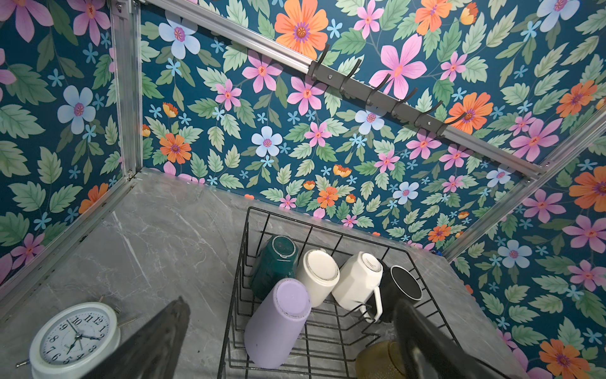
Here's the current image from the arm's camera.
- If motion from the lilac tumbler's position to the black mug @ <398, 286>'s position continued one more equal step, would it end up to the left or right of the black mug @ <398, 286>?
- Right.
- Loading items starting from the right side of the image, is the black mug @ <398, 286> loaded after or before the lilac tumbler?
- Before.
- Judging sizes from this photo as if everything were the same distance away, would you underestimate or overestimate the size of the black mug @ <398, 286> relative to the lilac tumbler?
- Underestimate.
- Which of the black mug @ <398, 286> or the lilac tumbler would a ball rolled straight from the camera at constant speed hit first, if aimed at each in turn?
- The lilac tumbler.
